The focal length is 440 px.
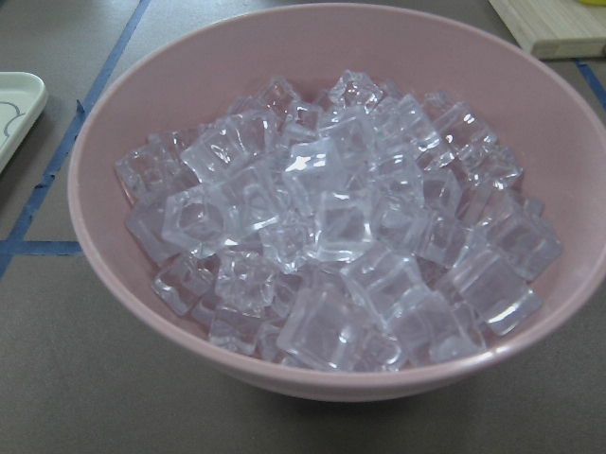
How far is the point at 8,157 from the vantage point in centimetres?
29.7

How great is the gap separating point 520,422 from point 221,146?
181 mm

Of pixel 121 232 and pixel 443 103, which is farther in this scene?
pixel 443 103

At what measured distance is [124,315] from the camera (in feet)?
0.745

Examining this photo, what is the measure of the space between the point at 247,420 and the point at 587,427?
0.148m

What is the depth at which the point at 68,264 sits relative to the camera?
9.78 inches

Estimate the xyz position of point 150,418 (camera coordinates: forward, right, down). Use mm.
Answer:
(196, -68, 84)

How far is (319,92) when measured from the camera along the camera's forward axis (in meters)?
0.246

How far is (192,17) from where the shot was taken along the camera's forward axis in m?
0.430

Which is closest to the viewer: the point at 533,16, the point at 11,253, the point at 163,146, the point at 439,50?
the point at 163,146

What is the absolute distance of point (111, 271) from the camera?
0.422 ft

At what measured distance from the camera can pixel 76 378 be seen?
0.208m

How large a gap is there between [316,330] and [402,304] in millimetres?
31

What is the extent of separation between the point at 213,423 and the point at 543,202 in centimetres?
17.2

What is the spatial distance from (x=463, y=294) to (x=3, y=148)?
0.304 metres

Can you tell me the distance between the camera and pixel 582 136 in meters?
0.172

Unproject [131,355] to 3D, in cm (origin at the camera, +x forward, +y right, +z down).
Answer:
(21.4, -8.4, 6.1)

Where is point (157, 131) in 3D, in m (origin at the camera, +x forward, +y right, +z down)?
(0.205, -0.068, -0.046)

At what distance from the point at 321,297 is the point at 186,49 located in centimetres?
13.9

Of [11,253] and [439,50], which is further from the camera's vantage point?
[11,253]

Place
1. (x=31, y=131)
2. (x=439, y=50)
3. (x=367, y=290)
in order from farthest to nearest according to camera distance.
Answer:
1. (x=31, y=131)
2. (x=439, y=50)
3. (x=367, y=290)

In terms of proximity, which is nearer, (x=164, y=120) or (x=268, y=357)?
(x=268, y=357)

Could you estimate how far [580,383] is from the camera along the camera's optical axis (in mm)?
202
